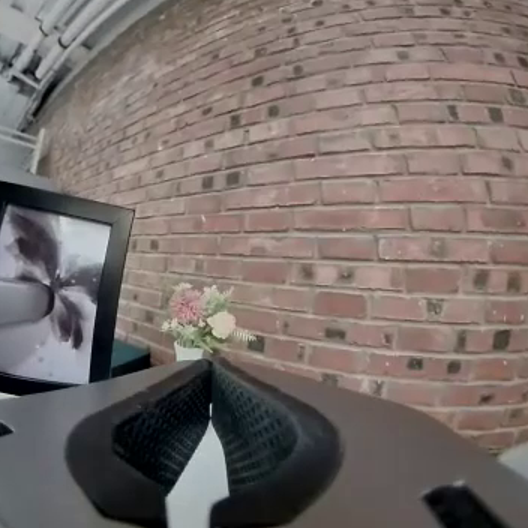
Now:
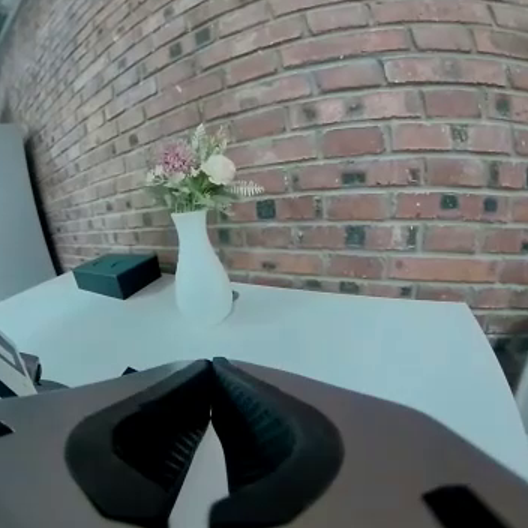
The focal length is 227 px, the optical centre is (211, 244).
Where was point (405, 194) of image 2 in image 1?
[377, 354]
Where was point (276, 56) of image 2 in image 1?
[290, 216]
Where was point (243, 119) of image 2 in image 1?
[252, 262]
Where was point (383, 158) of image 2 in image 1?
[363, 322]
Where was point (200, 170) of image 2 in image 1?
[206, 322]
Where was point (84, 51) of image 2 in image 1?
[130, 146]
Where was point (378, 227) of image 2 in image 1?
[350, 377]
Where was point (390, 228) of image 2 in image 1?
[360, 380]
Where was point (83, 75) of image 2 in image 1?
[124, 167]
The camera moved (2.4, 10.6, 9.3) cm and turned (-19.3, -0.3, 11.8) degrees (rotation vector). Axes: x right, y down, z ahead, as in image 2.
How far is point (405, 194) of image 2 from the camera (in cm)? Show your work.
Match in image 1: (377, 354)
Lens distortion: too large to triangulate
Depth: about 33.2 cm
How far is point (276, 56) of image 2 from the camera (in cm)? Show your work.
Match in image 1: (290, 216)
Lens distortion: too large to triangulate
Depth: about 36.5 cm
